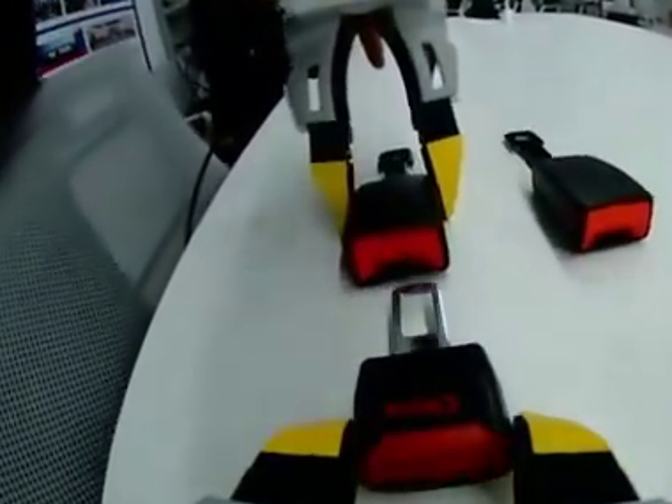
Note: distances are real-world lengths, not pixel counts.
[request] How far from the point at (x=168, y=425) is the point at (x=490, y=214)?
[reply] 21.1 centimetres.
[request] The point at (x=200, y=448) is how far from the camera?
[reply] 14.2 centimetres.
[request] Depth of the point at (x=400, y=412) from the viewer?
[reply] 10.6 centimetres.
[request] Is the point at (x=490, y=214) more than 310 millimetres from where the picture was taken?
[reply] No.
